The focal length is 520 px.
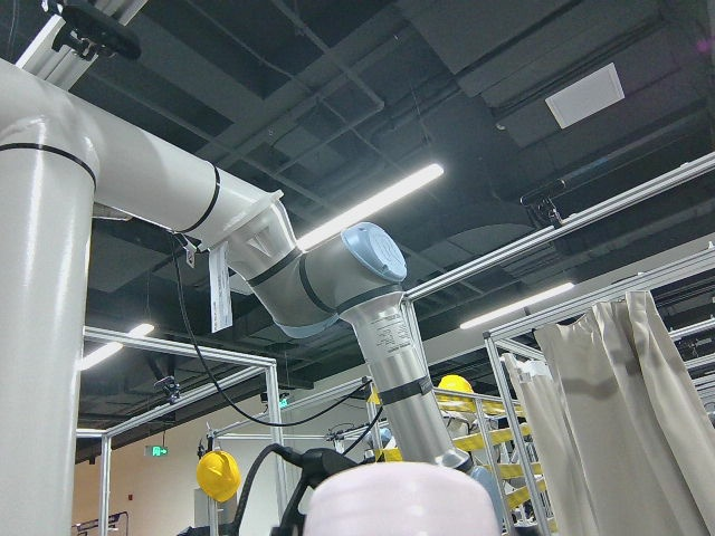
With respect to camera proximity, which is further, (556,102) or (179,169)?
(556,102)

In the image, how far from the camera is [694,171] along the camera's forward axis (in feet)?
4.066

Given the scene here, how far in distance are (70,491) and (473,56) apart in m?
3.236

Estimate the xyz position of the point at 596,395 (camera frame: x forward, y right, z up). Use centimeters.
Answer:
(182.4, 83.8, -45.8)

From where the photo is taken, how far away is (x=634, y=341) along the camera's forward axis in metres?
1.753

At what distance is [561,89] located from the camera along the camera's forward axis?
156.34 inches

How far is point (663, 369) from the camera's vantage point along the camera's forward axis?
1677 mm

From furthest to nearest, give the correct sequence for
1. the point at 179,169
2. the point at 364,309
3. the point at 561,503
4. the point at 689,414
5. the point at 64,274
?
the point at 561,503 > the point at 689,414 > the point at 364,309 > the point at 179,169 > the point at 64,274

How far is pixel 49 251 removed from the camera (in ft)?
1.770

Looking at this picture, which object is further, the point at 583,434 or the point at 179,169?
the point at 583,434

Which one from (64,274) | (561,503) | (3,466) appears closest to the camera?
(3,466)

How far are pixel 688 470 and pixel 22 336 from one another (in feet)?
5.631

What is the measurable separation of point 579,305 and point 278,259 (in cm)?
142.8

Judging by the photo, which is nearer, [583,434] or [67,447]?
[67,447]

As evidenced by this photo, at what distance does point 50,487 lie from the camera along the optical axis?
1.520 feet

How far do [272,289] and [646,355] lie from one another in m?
1.391

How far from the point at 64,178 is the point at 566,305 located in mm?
1781

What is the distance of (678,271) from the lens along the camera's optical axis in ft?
5.825

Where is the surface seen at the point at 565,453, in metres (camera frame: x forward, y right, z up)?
(2.131, 0.854, -0.775)

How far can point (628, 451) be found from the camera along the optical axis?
170.3cm

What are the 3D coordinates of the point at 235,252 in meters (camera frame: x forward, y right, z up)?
(0.834, -0.200, 0.022)

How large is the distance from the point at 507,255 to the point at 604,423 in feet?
2.544

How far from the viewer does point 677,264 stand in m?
1.780
